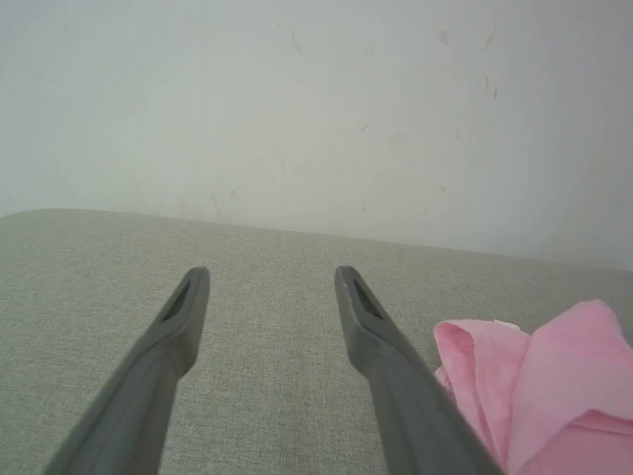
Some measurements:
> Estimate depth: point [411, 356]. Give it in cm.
Roughly 7.3 cm
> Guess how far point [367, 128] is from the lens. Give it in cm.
Roughly 50.9 cm
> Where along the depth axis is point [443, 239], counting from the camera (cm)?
Roughly 61.7 cm
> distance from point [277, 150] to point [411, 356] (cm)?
Roughly 48.9 cm
